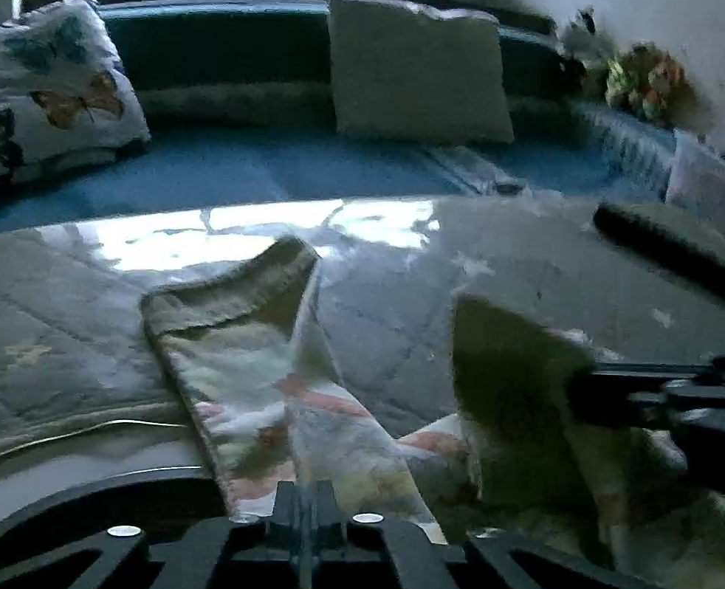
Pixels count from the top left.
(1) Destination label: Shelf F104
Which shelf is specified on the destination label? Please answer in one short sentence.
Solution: The label specifies shelf F104.
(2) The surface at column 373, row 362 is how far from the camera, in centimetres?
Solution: 27.3
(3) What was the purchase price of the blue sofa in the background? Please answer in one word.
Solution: Unknown
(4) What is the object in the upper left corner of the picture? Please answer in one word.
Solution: Pillow
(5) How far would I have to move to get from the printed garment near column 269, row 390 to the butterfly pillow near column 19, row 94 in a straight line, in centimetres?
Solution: 130.6
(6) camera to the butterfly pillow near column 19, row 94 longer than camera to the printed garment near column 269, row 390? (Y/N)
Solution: Y
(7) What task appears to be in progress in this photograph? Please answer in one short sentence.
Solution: A printed piece of fabric is being handled on a covered table.
